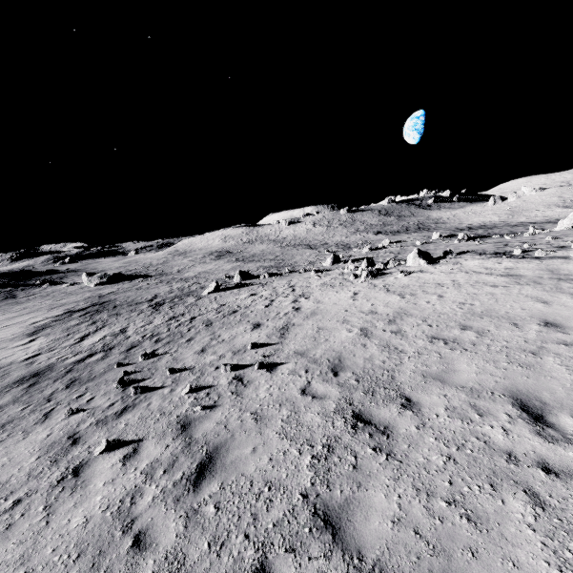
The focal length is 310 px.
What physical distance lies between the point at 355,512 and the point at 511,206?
88375 millimetres

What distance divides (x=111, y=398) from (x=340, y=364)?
23.2 feet

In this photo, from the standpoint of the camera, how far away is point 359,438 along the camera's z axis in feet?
18.1

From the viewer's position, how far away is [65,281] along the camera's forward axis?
213 ft

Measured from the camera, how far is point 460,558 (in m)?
3.38

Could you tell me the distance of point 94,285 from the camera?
51.3 m

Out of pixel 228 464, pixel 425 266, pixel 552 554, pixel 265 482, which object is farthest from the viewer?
pixel 425 266

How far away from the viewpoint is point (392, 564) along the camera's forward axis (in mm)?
3432

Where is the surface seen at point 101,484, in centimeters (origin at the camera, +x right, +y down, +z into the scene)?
(-343, 368, 553)

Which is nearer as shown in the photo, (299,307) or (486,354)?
(486,354)

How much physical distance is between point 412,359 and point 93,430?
8292 millimetres

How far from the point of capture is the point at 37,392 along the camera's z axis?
10.9m

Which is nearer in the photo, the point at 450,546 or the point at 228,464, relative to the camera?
the point at 450,546

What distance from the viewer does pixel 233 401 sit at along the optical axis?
7610mm

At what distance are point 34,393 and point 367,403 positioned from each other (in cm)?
1187

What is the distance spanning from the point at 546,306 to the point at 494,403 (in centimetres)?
538

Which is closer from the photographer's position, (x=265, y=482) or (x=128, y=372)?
(x=265, y=482)

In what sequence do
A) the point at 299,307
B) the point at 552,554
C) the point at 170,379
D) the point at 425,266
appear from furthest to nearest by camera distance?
the point at 425,266
the point at 299,307
the point at 170,379
the point at 552,554

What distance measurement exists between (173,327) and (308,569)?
1542 centimetres

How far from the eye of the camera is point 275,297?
2035 centimetres

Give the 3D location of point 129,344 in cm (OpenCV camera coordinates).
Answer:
(-804, 299, 1536)

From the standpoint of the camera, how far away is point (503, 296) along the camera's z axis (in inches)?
419

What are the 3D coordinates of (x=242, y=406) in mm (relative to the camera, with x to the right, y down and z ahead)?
(-1067, 2914, 7299)
